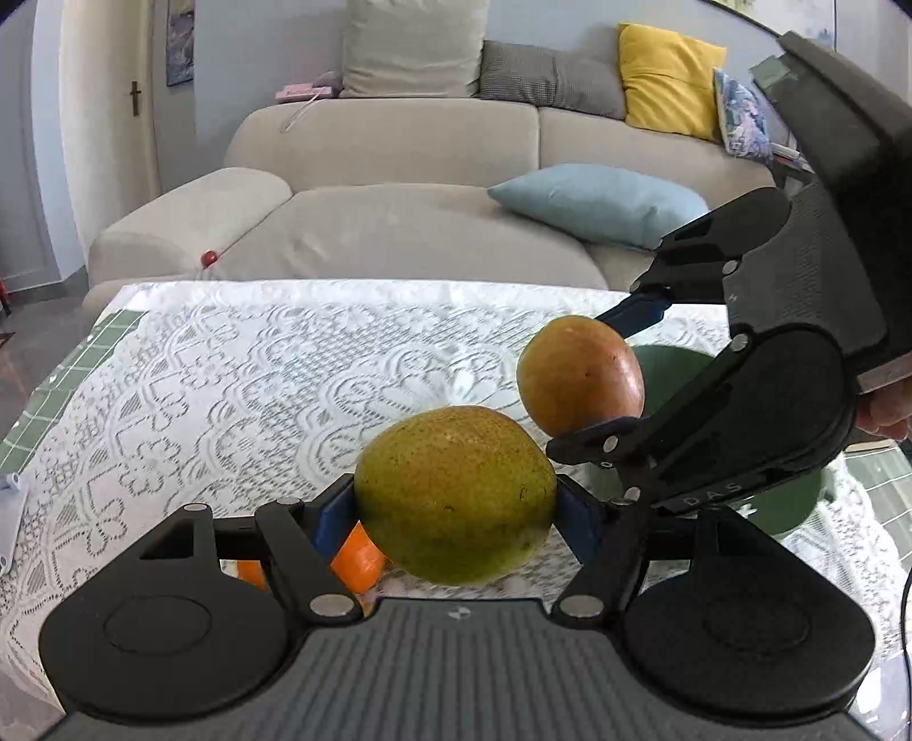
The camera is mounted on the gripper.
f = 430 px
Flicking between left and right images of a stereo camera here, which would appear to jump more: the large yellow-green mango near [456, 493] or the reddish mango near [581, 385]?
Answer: the large yellow-green mango
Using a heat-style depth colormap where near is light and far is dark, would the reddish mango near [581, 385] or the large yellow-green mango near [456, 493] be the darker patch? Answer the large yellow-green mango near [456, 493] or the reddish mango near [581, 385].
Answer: the reddish mango
